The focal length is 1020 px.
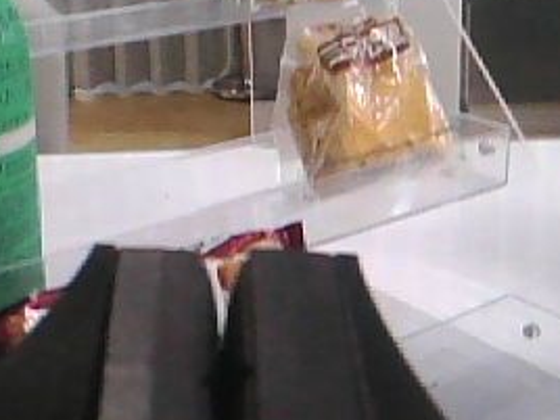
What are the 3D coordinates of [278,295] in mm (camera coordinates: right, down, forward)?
(0, 9, 106)

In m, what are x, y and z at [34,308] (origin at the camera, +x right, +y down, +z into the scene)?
(-0.087, 0.035, 0.365)

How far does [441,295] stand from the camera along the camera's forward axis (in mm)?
671

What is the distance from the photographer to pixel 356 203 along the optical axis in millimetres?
504

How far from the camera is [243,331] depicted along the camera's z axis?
0.328 ft

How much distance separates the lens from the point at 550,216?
2.609ft

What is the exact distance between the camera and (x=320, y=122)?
52.2cm

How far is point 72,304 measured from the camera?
0.102 m

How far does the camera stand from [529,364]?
0.586 meters

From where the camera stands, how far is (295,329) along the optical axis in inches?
3.92

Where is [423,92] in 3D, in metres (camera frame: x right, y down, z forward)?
(0.075, -0.061, 0.538)

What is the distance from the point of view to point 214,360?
0.323 feet
